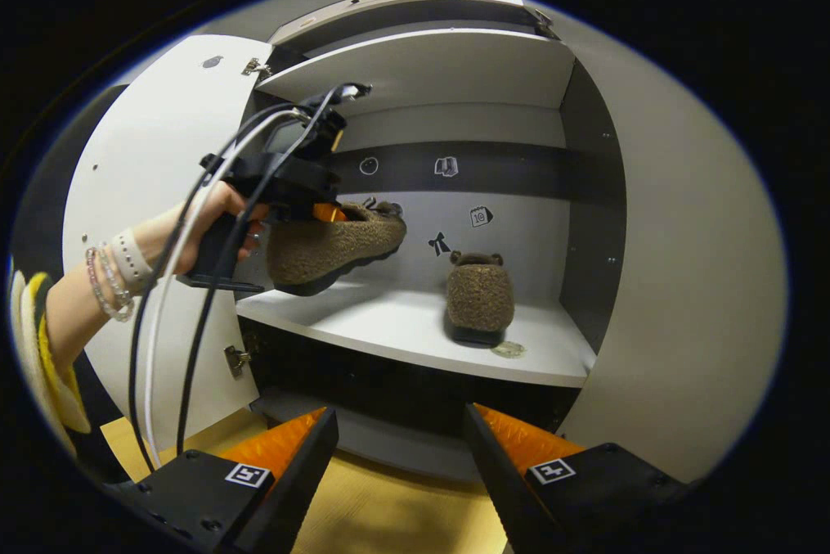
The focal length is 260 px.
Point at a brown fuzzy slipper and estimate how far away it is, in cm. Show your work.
Position in the image: (481, 304)
Endpoints: (447, 298), (513, 298)
Apparent size = 513 - 447 = 66 px
True size ~ 6.6 cm
Distance = focal length * true size / apparent size = 260 * 6.6 / 66 = 26.0 cm
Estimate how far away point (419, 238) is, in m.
0.49
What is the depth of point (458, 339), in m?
0.27
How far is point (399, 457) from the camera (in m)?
0.30
